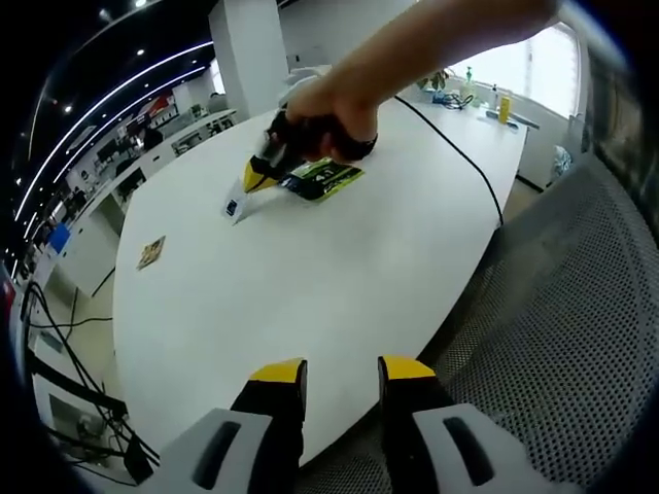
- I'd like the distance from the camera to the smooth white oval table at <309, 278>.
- 214mm
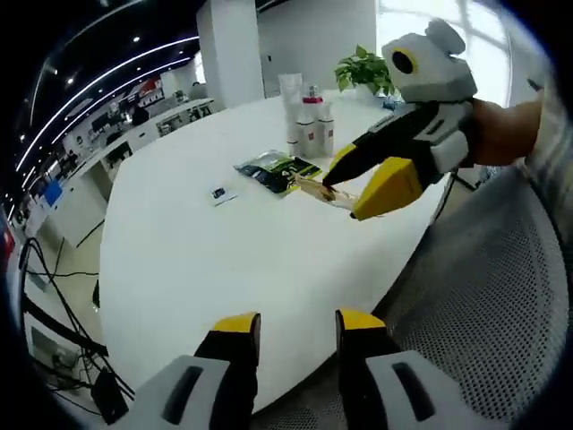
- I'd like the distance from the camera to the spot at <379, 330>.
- 79mm
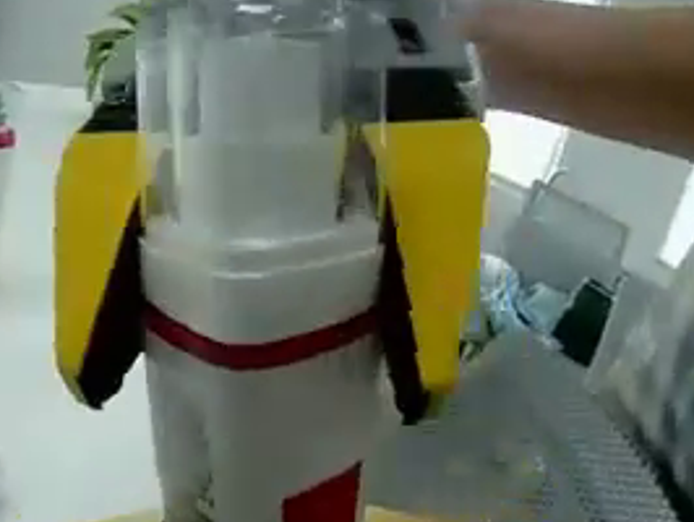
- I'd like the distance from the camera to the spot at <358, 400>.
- 78mm
